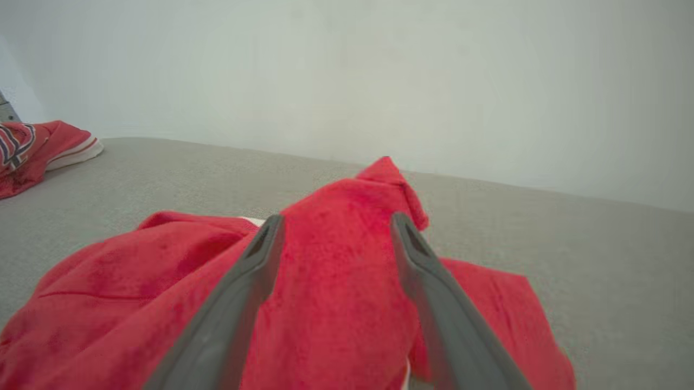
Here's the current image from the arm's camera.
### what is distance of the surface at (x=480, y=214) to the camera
Estimated at 26.7 cm.

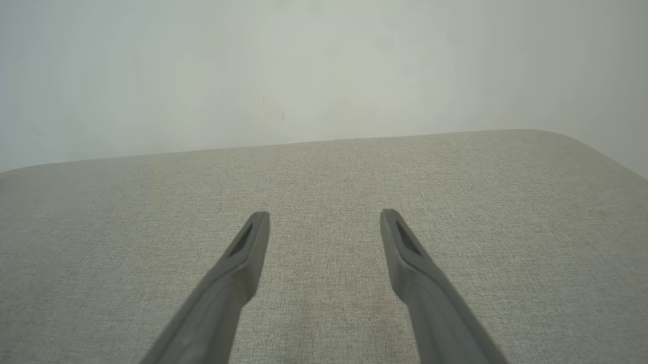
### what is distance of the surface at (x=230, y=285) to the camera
Estimated at 7.9 cm.

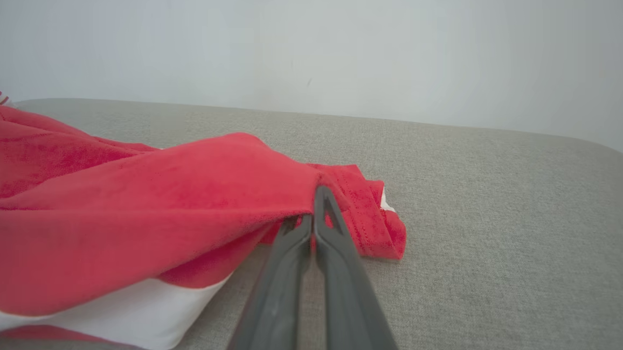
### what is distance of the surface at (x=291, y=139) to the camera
Estimated at 31.7 cm.

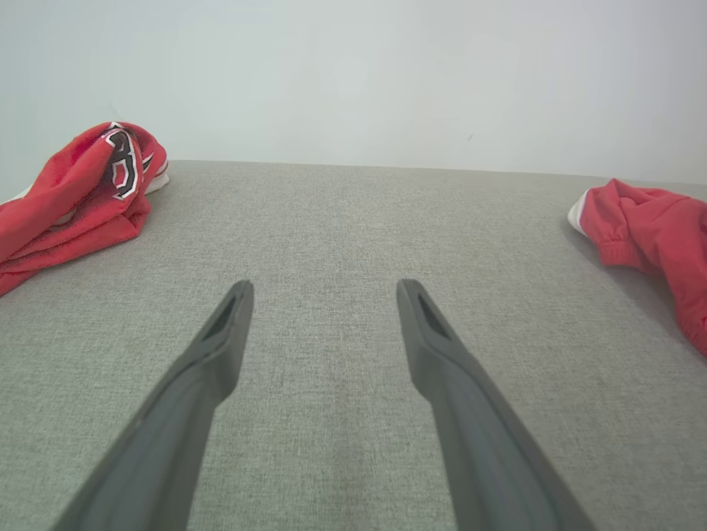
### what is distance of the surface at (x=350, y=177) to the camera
Estimated at 42.5 cm.

